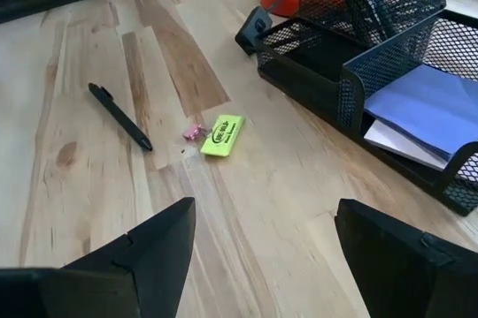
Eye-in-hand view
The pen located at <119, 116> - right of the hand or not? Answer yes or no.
no
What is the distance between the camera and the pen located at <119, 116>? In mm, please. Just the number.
274
